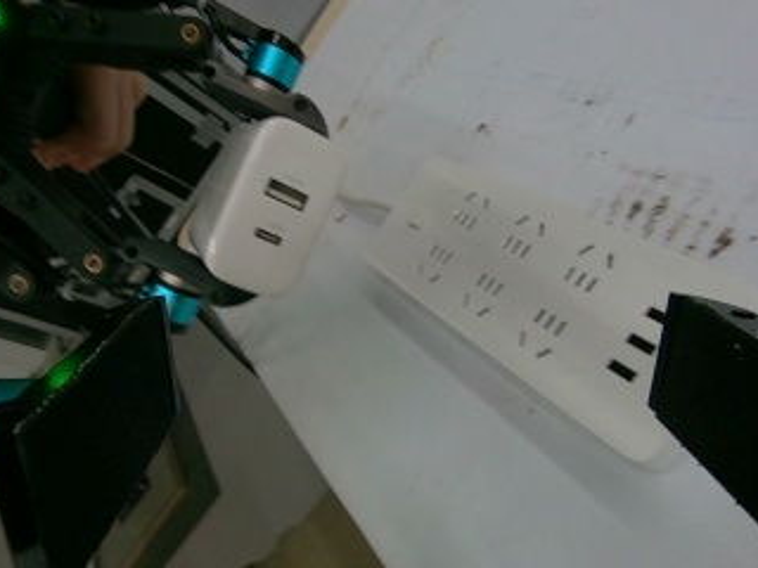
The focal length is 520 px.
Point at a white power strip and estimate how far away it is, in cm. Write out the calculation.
Location: (548, 285)
Opposite edges: (510, 371), (601, 224)
Size in pixels = √((601 − 510)² + (371 − 224)²) = 173 px
Actual size ≈ 8.5 cm
Depth = focal length × actual size ÷ size in pixels = 520 × 8.5 ÷ 173 = 25.5 cm
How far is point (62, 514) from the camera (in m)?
0.062
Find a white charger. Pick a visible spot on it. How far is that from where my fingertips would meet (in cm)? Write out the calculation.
Where the fingertips would meet: pixel (397, 313), depth ≈ 11.2 cm
White charger: pixel (268, 185), depth ≈ 13.9 cm
Forward = object depth − fingertip depth = 13.9 − 11.2 = 2.7 cm
Right of the fingertips ≈ -3.3 cm
Down from the fingertips ≈ -3.3 cm
Straight-line distance = √(forward² + right² + down²) = √(2.7² + (-3.3)² + (-3.3)²) = 5.4 cm
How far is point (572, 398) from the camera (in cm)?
22.8
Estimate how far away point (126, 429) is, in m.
0.078
